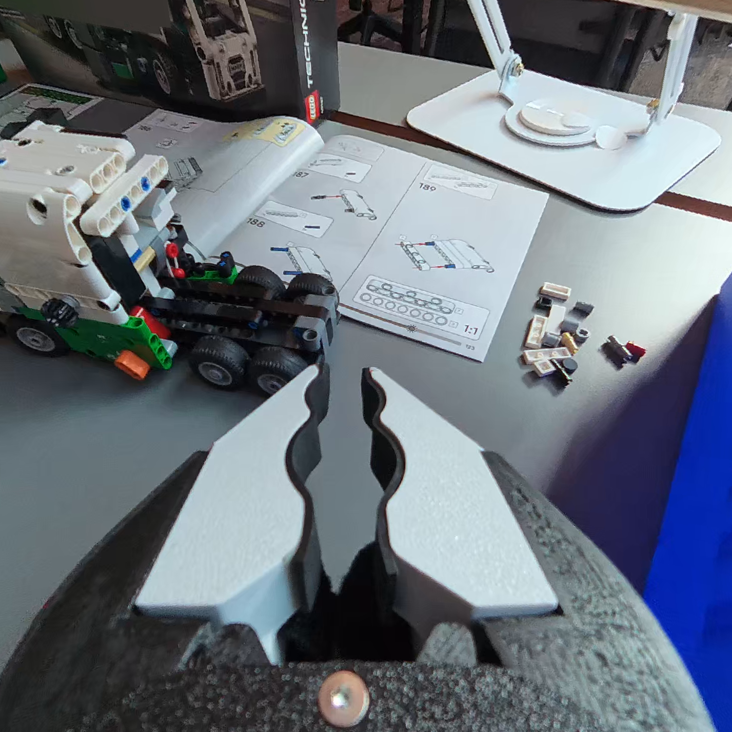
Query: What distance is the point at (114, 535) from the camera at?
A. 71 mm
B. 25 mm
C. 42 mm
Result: A. 71 mm
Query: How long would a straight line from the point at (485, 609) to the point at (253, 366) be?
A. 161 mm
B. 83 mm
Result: A. 161 mm
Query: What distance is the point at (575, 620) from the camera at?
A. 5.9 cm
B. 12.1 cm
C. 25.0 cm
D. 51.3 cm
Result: A. 5.9 cm
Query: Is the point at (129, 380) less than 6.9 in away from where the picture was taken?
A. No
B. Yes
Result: A. No
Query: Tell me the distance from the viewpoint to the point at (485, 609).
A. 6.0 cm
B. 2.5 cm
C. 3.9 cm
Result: A. 6.0 cm
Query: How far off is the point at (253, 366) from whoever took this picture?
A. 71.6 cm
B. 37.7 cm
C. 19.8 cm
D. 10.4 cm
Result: C. 19.8 cm
